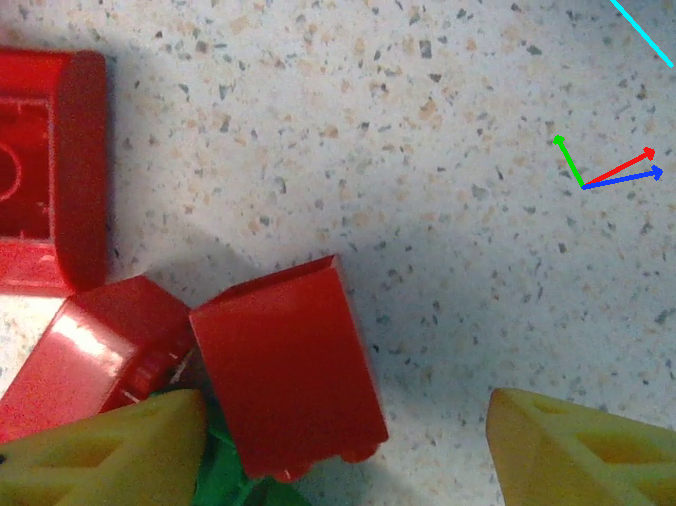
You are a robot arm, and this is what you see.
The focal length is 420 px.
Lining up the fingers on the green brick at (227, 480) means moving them 2.9 cm left and 2.3 cm down.
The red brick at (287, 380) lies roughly 1.7 cm from the fingertips.
